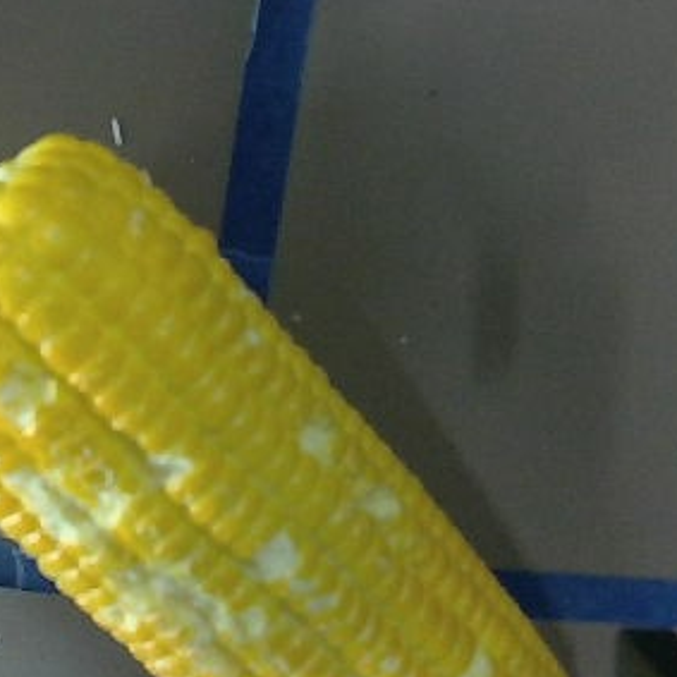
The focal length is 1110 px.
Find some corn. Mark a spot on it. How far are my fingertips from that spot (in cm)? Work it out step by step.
Where the fingertips would meet: at (267, 660), depth ≈ 16.0 cm
Corn: at (61, 340), depth ≈ 13.6 cm
Ahead = object depth − fingertip depth = 13.6 − 16.0 = -2.4 cm
Right of the fingertips ≈ -2.7 cm
Down from the fingertips ≈ -4.8 cm
Distance = √(ahead² + right² + down²) = √((-2.4)² + (-2.7)² + (-4.8)²) = 6.0 cm
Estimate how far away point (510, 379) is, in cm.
20.3
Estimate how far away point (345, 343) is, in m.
0.20
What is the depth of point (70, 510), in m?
0.14
